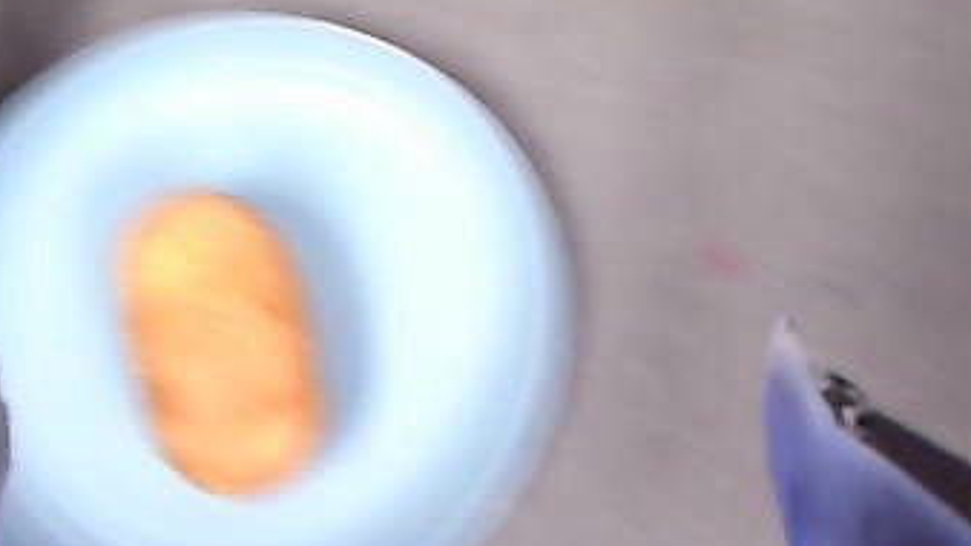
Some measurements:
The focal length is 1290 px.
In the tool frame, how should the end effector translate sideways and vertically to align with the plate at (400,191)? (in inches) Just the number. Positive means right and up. (0.1, -3.8)
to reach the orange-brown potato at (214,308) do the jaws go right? no
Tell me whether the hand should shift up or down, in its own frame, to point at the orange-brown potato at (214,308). down
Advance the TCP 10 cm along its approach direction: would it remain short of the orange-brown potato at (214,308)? yes
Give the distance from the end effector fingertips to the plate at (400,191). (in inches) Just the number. 11.5
